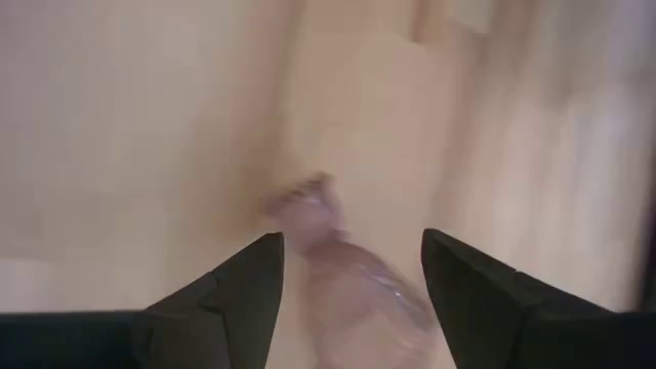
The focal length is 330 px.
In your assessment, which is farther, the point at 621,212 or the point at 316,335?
the point at 621,212

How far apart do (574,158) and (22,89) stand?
0.37 meters

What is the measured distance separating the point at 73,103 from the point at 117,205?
0.05m

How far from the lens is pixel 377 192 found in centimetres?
20.9

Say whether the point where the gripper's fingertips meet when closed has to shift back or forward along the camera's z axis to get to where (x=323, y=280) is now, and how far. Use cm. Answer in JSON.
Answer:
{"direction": "forward", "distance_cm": 8.9}

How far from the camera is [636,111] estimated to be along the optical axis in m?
0.31

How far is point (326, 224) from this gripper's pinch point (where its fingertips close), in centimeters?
8.8

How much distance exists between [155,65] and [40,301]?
11.8cm

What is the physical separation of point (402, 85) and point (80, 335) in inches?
8.13

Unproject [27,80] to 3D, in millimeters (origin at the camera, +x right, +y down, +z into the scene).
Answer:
(-125, -45, 139)

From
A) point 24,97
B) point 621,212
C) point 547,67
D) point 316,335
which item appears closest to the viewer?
point 24,97

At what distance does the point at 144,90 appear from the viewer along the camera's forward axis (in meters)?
0.15

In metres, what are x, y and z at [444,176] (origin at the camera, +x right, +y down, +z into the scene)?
(0.082, -0.006, 0.229)

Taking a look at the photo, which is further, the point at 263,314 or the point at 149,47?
the point at 149,47

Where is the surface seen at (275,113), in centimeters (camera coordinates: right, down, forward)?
(-2.7, -4.0, 18.0)

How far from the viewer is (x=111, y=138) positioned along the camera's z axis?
0.15 meters

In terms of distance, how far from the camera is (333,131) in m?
0.19

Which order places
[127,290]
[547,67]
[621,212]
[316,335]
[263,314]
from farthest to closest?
[621,212]
[547,67]
[316,335]
[127,290]
[263,314]

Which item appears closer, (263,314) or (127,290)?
(263,314)

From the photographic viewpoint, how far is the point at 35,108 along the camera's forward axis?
5.52 inches

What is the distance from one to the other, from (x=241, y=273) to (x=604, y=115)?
35.8 cm

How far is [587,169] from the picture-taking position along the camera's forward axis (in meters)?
0.29

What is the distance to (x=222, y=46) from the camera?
0.17 m

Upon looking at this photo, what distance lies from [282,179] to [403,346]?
143mm

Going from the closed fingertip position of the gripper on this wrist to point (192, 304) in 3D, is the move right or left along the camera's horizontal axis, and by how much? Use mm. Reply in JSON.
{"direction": "left", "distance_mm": 34}

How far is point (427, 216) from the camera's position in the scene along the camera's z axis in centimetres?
22.6

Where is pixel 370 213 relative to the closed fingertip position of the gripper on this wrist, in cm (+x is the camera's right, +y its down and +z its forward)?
(1.8, -0.1, 9.9)
